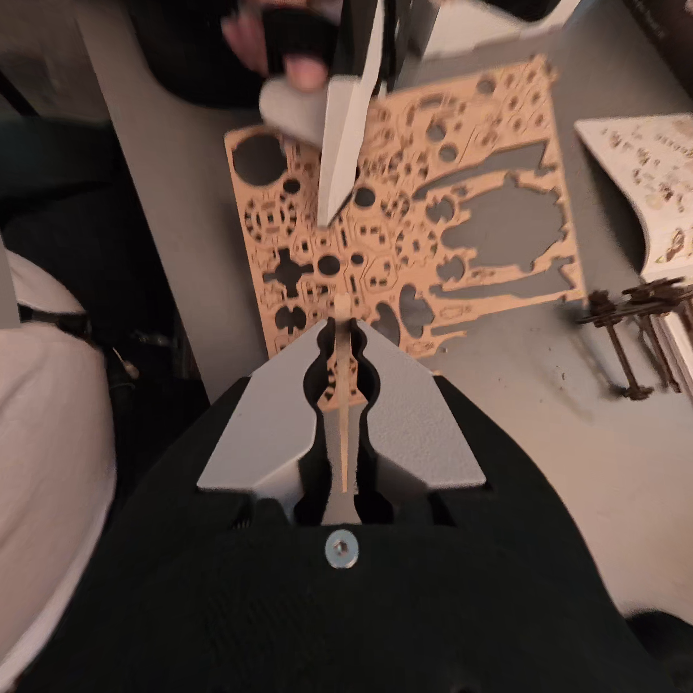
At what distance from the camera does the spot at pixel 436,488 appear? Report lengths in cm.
6.4
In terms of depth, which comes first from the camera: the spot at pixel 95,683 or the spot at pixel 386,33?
spot at pixel 95,683
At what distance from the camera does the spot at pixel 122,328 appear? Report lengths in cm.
28.2
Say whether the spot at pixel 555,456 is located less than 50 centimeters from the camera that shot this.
yes
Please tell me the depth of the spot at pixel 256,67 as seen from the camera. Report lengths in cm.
17.4
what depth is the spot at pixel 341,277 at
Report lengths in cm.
16.5
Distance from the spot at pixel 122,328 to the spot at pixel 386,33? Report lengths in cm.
30.9
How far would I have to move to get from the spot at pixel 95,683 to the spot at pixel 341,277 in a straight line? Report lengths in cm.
15.4
